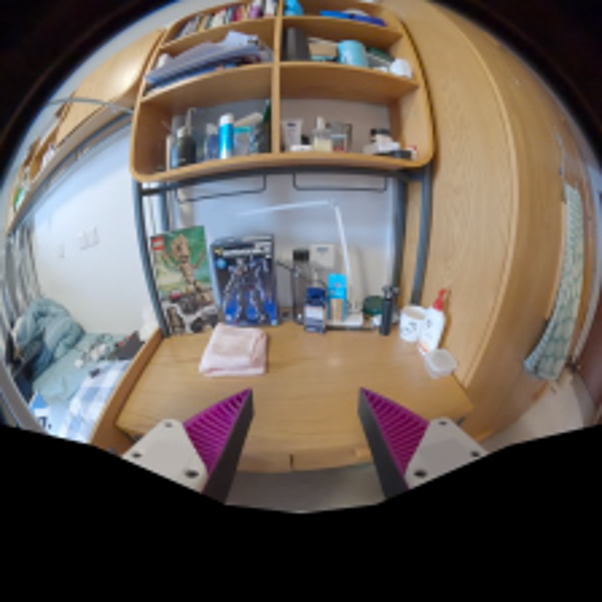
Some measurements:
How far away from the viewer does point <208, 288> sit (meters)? Around 0.759 meters.
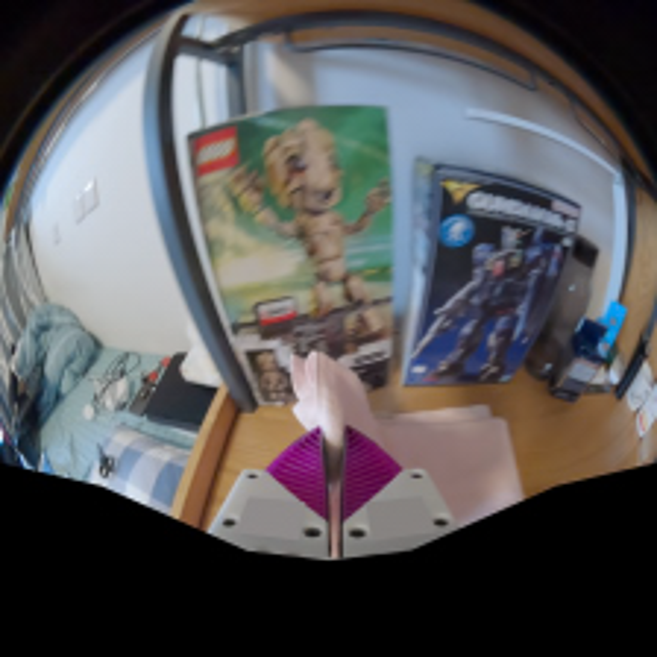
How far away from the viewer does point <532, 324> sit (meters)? Around 0.258 meters.
